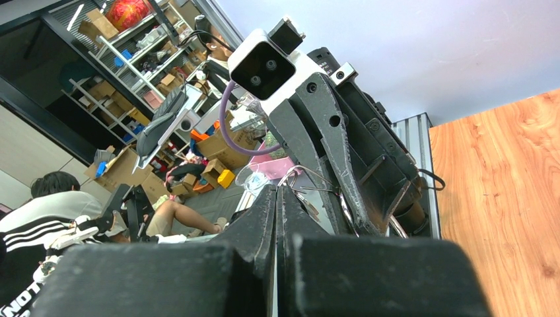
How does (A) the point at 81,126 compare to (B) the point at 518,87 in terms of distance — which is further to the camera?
(A) the point at 81,126

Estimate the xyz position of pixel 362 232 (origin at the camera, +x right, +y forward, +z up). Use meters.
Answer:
(0.040, 0.134, -0.036)

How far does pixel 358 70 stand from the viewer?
0.67 m

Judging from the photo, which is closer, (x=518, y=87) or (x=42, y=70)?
(x=518, y=87)

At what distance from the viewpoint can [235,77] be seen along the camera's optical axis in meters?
0.22

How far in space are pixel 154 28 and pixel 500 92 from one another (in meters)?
4.55

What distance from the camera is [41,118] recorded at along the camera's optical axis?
352.1 cm

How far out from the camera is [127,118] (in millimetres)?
4196

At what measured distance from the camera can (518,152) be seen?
48.0cm

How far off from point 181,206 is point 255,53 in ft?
7.03

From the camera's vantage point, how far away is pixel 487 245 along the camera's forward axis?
16.28 inches

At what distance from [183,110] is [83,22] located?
13.906 feet

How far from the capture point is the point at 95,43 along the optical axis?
12.364 ft

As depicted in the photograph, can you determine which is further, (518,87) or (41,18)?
(41,18)

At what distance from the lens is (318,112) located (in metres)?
0.19

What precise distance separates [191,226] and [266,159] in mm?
1549

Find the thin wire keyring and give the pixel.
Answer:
(298, 176)

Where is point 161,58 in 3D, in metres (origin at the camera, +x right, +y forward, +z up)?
(-1.738, 4.236, 1.479)
